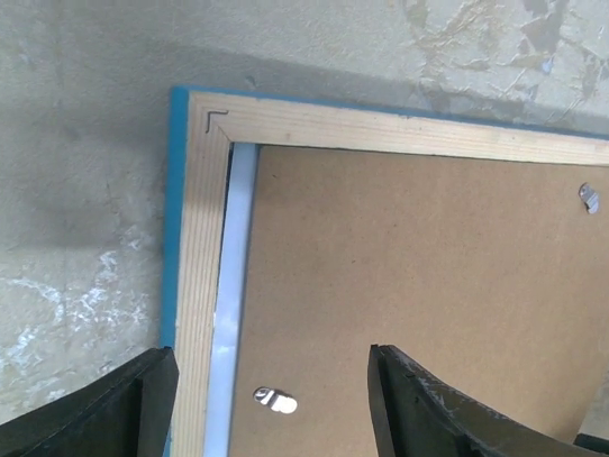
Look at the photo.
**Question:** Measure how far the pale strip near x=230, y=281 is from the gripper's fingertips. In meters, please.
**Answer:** 0.053 meters.

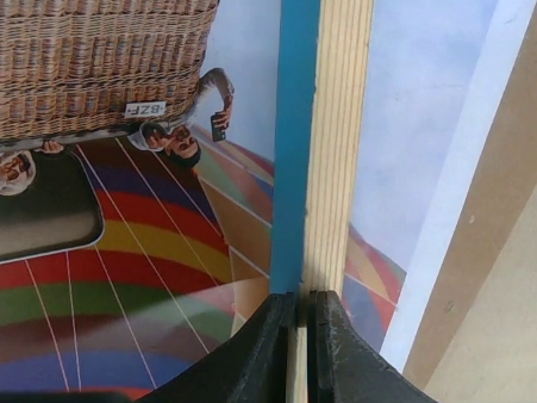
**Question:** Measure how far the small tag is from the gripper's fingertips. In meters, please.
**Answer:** 0.068 meters.

